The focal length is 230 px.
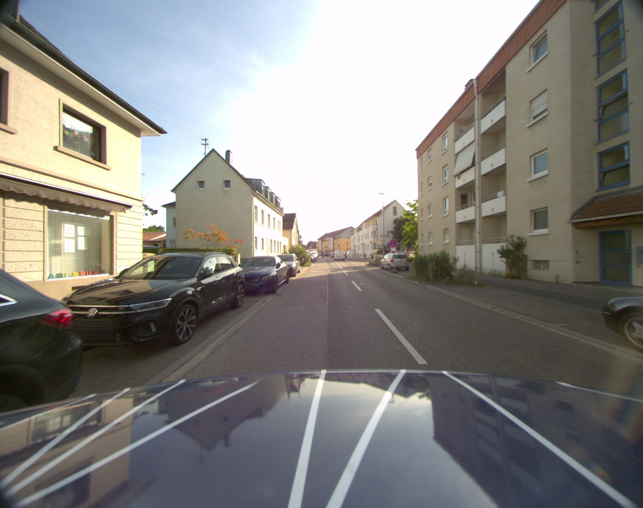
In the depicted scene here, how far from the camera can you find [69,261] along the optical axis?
7.80 m

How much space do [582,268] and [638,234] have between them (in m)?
1.98

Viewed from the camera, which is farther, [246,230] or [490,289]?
[246,230]

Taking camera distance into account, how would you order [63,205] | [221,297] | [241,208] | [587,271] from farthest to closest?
1. [241,208]
2. [587,271]
3. [63,205]
4. [221,297]

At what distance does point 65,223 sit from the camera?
305 inches

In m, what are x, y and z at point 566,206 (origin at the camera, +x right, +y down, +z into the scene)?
(10.46, -2.01, 9.91)

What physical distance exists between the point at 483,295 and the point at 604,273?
519cm

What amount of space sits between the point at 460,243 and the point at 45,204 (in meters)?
22.3

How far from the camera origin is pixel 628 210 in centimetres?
813

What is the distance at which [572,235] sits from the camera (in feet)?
31.9

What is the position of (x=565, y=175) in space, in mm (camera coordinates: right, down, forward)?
(10448, -3372, 9928)

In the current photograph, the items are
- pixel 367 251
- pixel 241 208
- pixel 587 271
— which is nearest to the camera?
pixel 587 271

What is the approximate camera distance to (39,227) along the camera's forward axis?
6601mm

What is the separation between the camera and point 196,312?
14.6 feet

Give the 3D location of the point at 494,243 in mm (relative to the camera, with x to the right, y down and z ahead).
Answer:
(11480, -697, 15470)

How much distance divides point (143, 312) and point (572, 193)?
14920mm

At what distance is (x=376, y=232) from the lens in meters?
53.8

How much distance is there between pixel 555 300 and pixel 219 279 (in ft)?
35.3

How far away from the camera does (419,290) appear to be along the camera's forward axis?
34.0 feet

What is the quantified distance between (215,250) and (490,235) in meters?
20.9

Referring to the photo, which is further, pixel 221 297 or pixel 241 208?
pixel 241 208

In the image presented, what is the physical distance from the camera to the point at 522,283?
38.8ft
